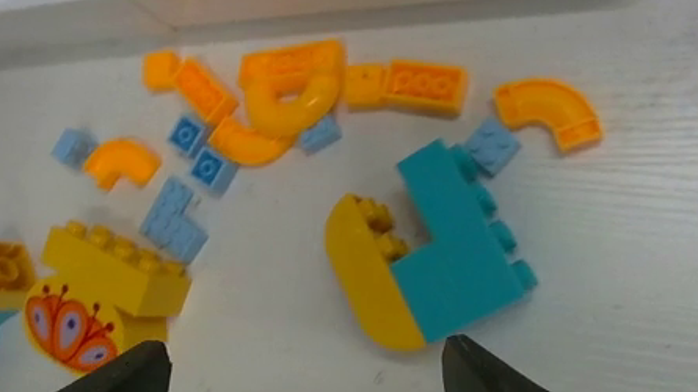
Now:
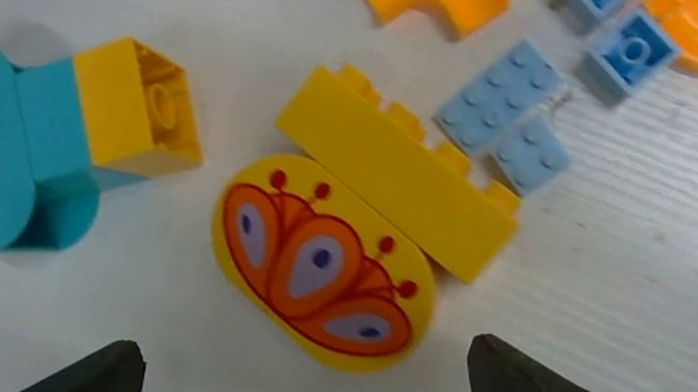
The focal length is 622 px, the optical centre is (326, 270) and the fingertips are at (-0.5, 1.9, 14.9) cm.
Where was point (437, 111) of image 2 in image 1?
[140, 227]
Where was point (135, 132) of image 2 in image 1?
out of view
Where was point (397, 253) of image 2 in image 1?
[101, 309]
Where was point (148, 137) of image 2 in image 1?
out of view
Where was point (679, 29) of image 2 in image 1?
[227, 149]
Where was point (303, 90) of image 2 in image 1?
[48, 240]
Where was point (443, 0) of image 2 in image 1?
[127, 169]
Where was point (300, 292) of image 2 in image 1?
[65, 345]
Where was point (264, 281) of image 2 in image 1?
[50, 345]
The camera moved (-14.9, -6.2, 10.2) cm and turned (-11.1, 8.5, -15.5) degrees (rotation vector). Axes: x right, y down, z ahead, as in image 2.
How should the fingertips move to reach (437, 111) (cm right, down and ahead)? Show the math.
Match in image 1: (140, 227)
Lens distortion: small
Without the rotation = (140, 227) rotated by (11.1, -8.5, 15.5) degrees = (62, 30)
Parallax in x = 62 - 437 = -375 px
Pixels from centre = 62 - 326 = -264 px
Depth = (focal length * move right - pixels from centre * move ahead) / parallax = (622 * (-14.9) - (-264) * 10.2) / (-375) = (-9267.8 - (-2692.8)) / (-375) = -6575 / (-375) = 17.5 cm
Right of the camera = (x - centre x) * depth / focal length = (437 - 326) * 17.5 / 622 = 3.1 cm
Down from the camera = (y - centre y) * depth / focal length = (111 - 270) * 17.5 / 622 = -4.5 cm
From the fingertips = (right, down, depth) - fingertips = (3.1, -4.5, 17.5) - (-0.5, 1.9, 14.9) = (3.6, -6.4, 2.6) cm
Between the fingers? no
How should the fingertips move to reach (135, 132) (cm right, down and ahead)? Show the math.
Match in image 1: out of view, so can't triangulate
Estimated depth: about 16.6 cm
Right of the camera = (x - centre x) * depth / focal length = (135 - 326) * 16.6 / 622 = -5.1 cm
Down from the camera = (y - centre y) * depth / focal length = (132 - 270) * 16.6 / 622 = -3.7 cm
From the fingertips = (right, down, depth) - fingertips = (-5.1, -3.7, 16.6) - (-0.5, 1.9, 14.9) = (-4.6, -5.6, 1.7) cm
Between the fingers? no
